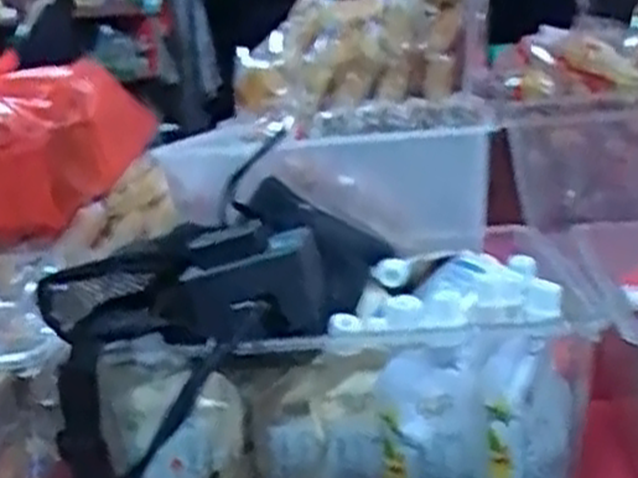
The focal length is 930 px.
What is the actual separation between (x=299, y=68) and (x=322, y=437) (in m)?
0.66

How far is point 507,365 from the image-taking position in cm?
51.3

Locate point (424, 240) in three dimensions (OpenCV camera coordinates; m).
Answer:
(0.092, 0.002, 0.822)

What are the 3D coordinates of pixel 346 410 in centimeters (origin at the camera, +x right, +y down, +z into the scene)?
(1.5, 9.3, 50.9)

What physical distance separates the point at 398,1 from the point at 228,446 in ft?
2.28

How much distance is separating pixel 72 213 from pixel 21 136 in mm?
83

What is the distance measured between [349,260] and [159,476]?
0.20 m

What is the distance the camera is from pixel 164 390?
51.7 centimetres

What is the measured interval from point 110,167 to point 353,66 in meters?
0.36

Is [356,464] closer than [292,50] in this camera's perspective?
Yes

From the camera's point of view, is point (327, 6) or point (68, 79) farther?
point (327, 6)

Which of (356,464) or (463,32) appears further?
(463,32)

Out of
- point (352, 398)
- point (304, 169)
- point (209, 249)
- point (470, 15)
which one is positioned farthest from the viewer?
point (470, 15)

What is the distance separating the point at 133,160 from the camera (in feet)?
2.85

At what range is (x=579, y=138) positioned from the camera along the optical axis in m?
0.99

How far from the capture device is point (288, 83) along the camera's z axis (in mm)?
1119

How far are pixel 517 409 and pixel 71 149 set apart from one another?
53.1 centimetres

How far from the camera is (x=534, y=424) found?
20.50 inches

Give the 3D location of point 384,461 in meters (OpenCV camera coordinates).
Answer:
(0.036, 0.122, 0.515)

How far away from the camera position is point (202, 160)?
33.18 inches

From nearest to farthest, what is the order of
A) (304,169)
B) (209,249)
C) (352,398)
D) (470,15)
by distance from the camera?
(352,398) < (209,249) < (304,169) < (470,15)

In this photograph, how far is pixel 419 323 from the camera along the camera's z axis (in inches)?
19.92

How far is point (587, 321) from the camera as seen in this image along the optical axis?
491 mm
